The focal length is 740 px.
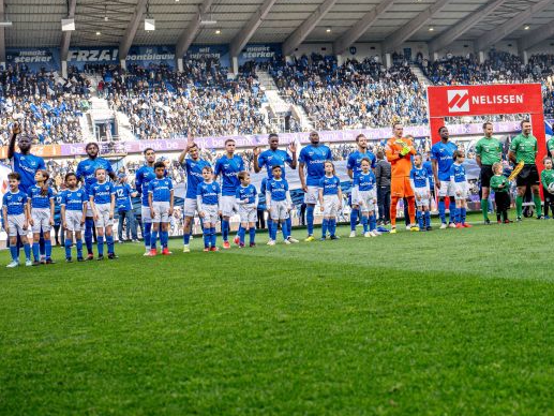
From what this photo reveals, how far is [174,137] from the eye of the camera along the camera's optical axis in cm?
3565

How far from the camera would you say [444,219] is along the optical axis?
1518cm

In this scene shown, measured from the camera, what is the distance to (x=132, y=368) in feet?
13.7

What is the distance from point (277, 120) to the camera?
37.9 meters

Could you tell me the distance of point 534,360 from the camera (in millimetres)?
3324

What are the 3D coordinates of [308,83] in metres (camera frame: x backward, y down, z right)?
(-40.25, -6.78, 1.69)

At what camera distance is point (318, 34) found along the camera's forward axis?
41144mm

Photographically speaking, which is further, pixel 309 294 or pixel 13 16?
pixel 13 16

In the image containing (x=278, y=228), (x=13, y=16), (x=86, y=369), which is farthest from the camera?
(x=13, y=16)

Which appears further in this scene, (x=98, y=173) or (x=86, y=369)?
(x=98, y=173)

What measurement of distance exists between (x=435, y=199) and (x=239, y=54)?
26.9 metres

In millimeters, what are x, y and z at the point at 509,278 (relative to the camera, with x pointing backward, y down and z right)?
(-5995, 592, 1916)

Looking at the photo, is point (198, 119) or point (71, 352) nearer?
point (71, 352)

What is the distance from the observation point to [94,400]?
3.60m

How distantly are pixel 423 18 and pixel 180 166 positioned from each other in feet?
49.5

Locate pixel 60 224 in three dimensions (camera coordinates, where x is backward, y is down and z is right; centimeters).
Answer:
(-1542, 26, -405)

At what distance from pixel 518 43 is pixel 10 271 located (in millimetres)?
38283

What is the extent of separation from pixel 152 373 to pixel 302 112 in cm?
3487

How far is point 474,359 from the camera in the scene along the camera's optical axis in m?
3.48

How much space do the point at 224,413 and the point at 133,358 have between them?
4.57 feet

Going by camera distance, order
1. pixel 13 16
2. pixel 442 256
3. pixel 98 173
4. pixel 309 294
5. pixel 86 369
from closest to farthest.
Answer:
pixel 86 369 < pixel 309 294 < pixel 442 256 < pixel 98 173 < pixel 13 16

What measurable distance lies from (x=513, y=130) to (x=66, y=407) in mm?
27880

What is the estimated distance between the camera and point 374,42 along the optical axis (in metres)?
42.9
